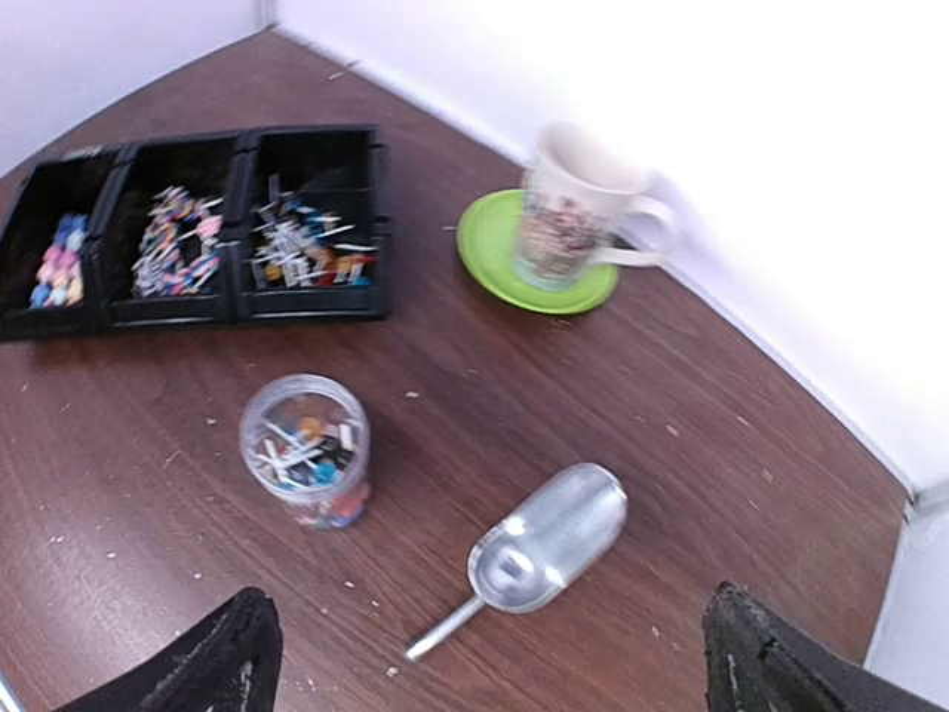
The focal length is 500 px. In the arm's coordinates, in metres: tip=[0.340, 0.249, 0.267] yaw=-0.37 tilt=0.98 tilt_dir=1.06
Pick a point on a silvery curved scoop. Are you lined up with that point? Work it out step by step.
Silvery curved scoop: pixel (568, 522)
Where the gripper would land if it went straight down: (414, 628)
Error right in the picture ≈ 0.093 m
Error up in the picture ≈ 0.067 m
Picture right, in the arm's axes = (cos(yaw), sin(yaw)) = (cos(-0.37), sin(-0.37)) = (0.932, -0.362)
Picture up, in the arm's axes = (-sin(yaw), cos(yaw)) = (0.362, 0.932)
Move = error right × picture right + error up × picture up = 0.093 × (0.932, -0.362) + 0.067 × (0.362, 0.932) = (0.111, 0.029) m
New position = tip + move = (0.340, 0.249) + (0.111, 0.029) = (0.451, 0.278) m
Length of the move = √(0.111² + 0.029²) = 0.115 m
Lined up (within 0.02 m)? 0.115 ≥ 0.02, so no
